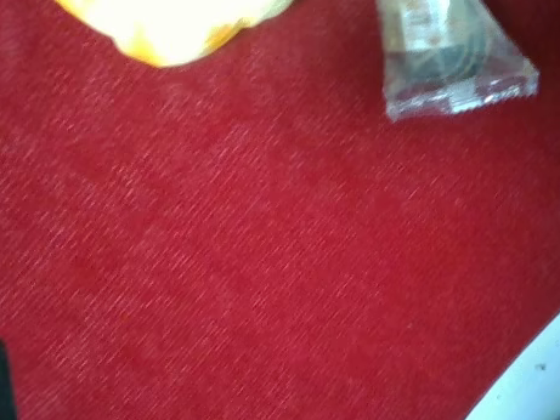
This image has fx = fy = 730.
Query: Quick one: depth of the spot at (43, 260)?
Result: Approx. 28.3 cm.
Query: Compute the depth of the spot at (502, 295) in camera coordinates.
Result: Approx. 31.6 cm.
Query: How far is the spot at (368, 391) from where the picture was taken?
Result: Approx. 31.5 cm.
